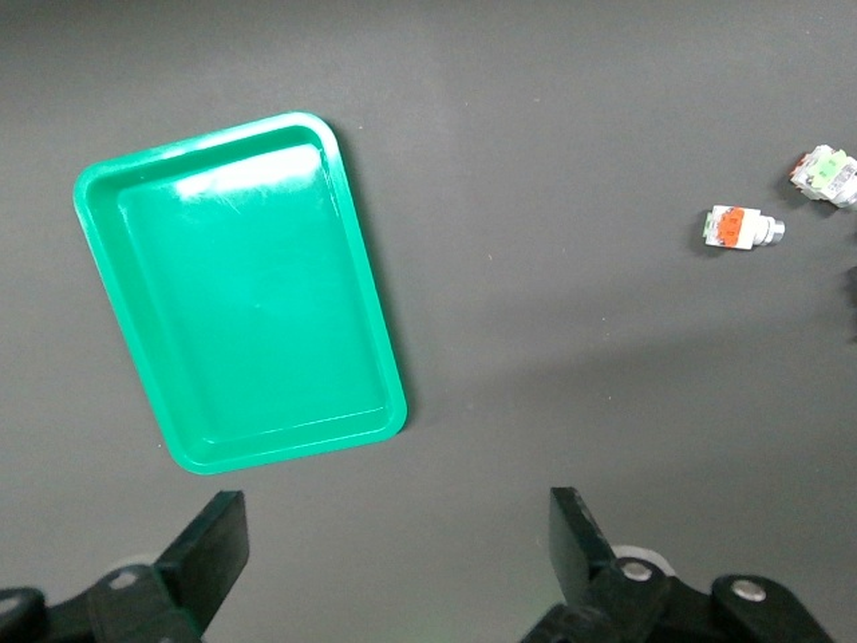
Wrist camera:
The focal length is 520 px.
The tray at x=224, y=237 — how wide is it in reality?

0.263 meters

